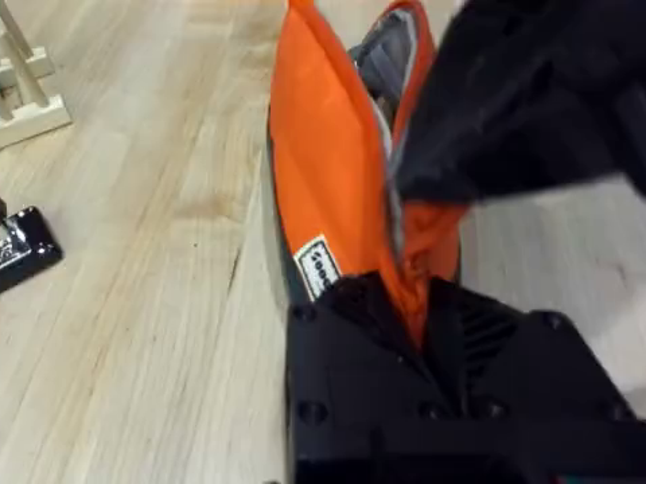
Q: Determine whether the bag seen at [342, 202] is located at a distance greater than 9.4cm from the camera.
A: yes
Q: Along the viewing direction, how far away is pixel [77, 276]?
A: approx. 27.3cm
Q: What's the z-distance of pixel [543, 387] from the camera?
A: approx. 12.5cm
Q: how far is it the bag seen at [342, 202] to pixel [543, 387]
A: approx. 9.8cm
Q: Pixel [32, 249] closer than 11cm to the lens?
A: no
